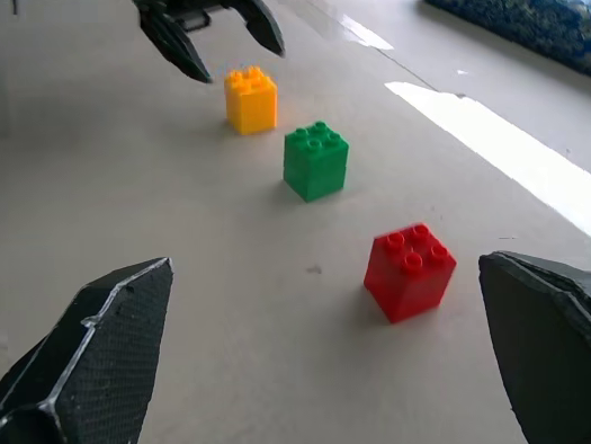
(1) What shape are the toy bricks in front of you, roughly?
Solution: Roughly cube-shaped
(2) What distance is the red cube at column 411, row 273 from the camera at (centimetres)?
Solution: 20.6 cm.
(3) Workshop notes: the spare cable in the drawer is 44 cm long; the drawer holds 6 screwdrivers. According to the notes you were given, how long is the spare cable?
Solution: 44 cm
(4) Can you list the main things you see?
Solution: Toy bricks, gripper fingers, another gripper, patterned blue item
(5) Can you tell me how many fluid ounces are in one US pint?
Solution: There are 16 US fluid ounces in one US pint.
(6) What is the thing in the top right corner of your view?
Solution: It is something dark blue with a mottled pattern, possibly fabric.
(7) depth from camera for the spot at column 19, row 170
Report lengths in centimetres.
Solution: 30.7 cm.
